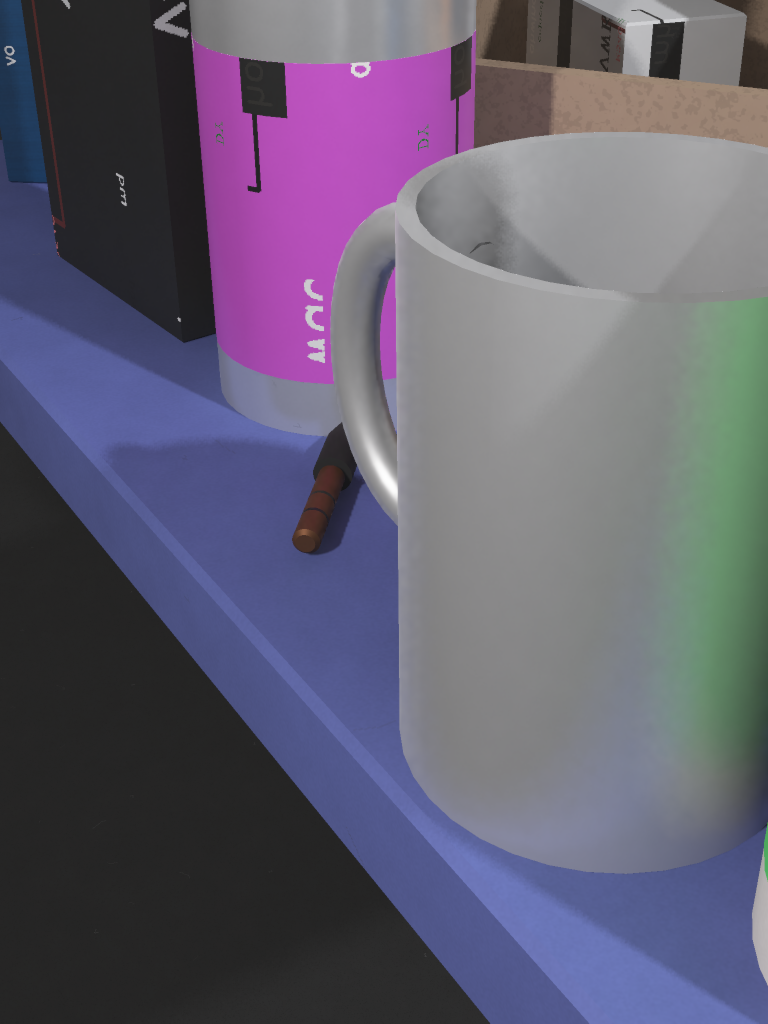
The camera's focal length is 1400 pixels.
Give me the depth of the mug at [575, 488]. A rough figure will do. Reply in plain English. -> The distance from the camera to the mug at [575, 488] is 192 mm.
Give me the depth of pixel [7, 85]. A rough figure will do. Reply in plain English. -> The distance from the camera to pixel [7, 85] is 509 mm.
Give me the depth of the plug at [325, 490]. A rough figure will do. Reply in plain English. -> The distance from the camera to the plug at [325, 490] is 318 mm.
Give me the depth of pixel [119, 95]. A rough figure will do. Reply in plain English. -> The distance from the camera to pixel [119, 95] is 386 mm.
